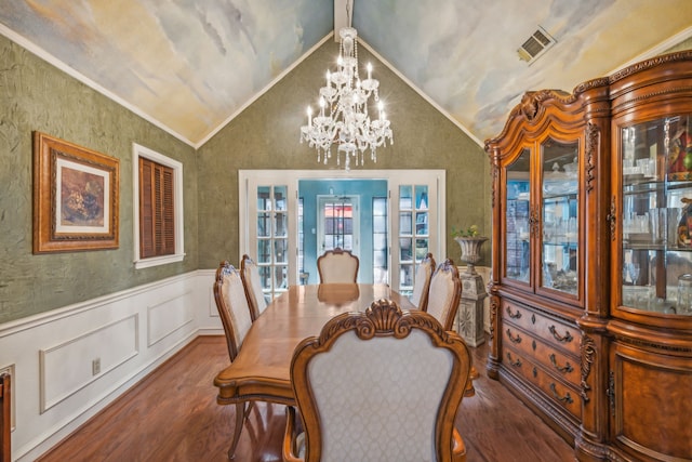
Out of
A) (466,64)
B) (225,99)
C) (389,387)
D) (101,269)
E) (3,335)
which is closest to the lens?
(389,387)

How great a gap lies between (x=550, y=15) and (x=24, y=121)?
3.27 m

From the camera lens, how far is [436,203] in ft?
13.7

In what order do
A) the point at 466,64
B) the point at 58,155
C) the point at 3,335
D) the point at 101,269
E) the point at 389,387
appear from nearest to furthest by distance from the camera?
the point at 389,387
the point at 3,335
the point at 58,155
the point at 101,269
the point at 466,64

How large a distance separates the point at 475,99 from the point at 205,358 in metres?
3.83

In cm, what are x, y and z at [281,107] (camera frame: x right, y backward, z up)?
(-78, -406, 150)

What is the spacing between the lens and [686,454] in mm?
1552

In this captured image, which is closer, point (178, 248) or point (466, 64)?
point (466, 64)

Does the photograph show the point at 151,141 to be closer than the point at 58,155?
No

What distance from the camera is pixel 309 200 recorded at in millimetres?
6516

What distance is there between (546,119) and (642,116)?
613 mm

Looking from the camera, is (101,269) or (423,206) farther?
(423,206)

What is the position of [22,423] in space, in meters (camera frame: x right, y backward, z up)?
(-1.78, -1.84, -1.06)

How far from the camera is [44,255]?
2.00m

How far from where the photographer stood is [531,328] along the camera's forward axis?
7.82 ft

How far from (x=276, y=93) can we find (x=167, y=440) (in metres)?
3.58

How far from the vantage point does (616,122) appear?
1742mm

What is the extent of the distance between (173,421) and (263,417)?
60 cm

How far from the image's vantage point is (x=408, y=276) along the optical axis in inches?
168

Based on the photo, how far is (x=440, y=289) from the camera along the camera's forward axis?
202 cm

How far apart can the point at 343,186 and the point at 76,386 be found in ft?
16.5

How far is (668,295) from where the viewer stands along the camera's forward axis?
1703mm

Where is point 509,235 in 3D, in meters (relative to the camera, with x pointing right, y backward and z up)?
(1.33, -2.70, -0.04)
